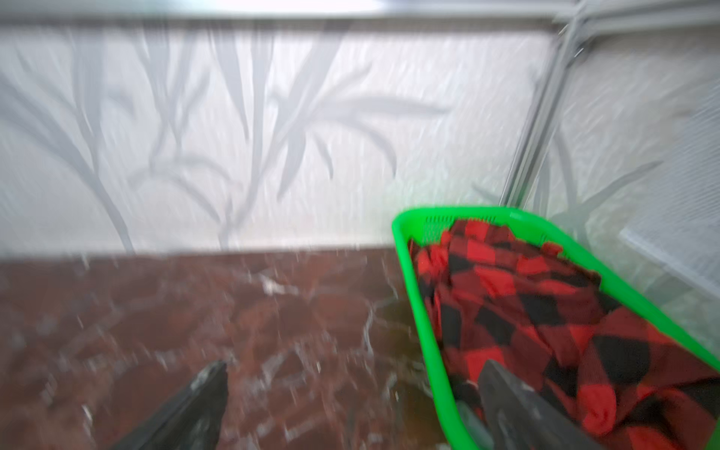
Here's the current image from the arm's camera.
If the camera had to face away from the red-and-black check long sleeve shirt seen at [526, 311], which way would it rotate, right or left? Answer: left
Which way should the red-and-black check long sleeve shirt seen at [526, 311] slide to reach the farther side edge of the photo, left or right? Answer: left
